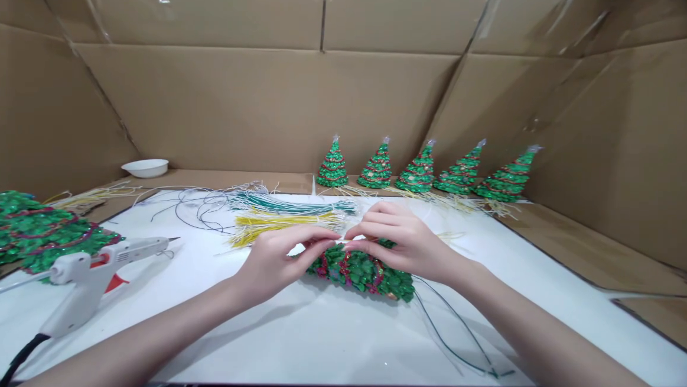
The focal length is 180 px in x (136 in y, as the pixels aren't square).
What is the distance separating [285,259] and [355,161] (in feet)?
1.758

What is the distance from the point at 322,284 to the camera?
0.274m

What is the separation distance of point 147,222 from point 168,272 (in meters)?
0.188

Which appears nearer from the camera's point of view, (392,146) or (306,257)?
(306,257)

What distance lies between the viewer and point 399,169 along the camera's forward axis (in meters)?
0.701

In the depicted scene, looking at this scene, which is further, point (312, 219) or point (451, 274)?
point (312, 219)

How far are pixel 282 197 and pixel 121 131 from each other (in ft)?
1.831

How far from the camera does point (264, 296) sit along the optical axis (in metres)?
0.171

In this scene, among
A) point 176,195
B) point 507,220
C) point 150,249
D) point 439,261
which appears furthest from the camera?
point 507,220

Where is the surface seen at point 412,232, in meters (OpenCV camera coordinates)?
(0.063, 0.048, 0.192)

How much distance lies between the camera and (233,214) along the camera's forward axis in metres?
0.381

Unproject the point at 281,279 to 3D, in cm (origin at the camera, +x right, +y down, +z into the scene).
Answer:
(-6.0, 10.9, 17.6)

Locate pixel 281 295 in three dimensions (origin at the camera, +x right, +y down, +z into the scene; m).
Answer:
(-0.084, 0.181, 0.248)

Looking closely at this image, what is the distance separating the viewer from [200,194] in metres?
0.432

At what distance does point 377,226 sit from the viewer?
0.666 feet

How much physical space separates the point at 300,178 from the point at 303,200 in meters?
0.158

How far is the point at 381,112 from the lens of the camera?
0.580 metres

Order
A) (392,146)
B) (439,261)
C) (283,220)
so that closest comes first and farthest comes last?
(439,261) < (283,220) < (392,146)

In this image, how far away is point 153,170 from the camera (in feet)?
1.599

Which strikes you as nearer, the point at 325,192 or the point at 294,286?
the point at 294,286

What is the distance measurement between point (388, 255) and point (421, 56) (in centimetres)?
61.4

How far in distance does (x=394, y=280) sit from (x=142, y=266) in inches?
14.37

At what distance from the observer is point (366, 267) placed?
0.239m
